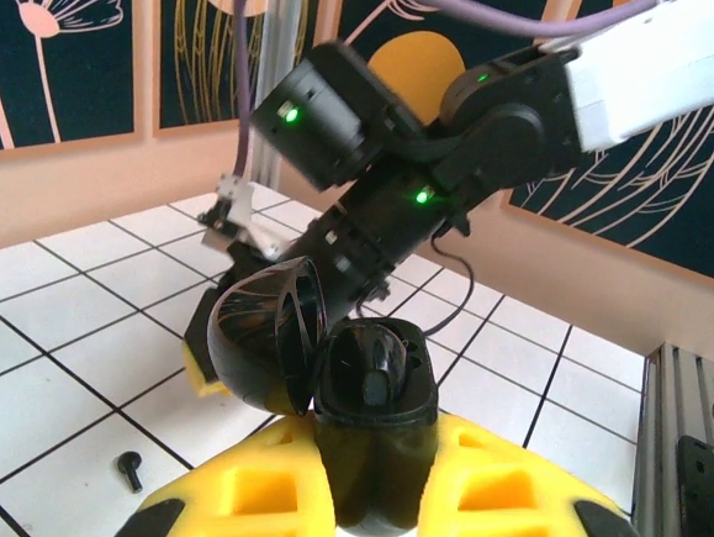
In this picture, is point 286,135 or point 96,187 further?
point 96,187

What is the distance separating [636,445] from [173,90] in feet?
2.422

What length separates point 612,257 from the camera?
0.692 meters

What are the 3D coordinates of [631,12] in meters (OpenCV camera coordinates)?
(0.132, -0.123, 0.232)

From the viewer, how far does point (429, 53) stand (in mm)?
730

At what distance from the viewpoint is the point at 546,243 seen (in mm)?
734

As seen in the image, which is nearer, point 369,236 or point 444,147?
point 444,147

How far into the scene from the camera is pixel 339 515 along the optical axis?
77 mm

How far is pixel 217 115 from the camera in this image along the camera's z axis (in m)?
0.801

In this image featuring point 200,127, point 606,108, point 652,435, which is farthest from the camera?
point 200,127

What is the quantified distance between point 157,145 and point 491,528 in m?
0.763

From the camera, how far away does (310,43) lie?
0.822m

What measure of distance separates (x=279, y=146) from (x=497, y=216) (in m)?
0.558

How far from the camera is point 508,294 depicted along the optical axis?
2.584ft

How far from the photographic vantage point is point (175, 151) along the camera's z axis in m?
0.755

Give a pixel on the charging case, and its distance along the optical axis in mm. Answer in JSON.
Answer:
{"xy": [374, 428], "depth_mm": 69}

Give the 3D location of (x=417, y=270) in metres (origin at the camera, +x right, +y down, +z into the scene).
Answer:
(0.090, 0.004, 0.729)

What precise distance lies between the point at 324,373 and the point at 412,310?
1.840ft
